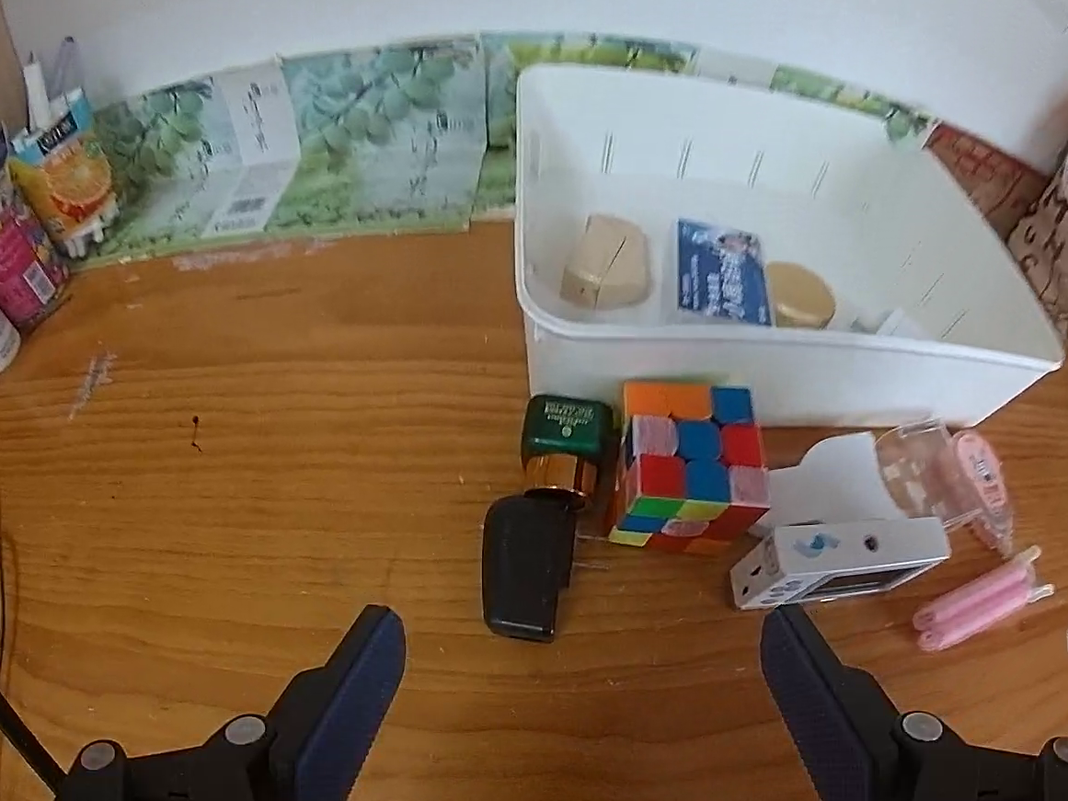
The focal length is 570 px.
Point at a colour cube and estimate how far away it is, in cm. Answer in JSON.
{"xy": [691, 469], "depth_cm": 21.0}
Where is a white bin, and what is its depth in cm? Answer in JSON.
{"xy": [655, 150], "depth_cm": 36.7}
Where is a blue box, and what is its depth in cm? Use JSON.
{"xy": [721, 270], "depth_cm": 29.4}
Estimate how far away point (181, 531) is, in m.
0.233
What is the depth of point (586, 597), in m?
0.240
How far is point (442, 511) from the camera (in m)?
0.253
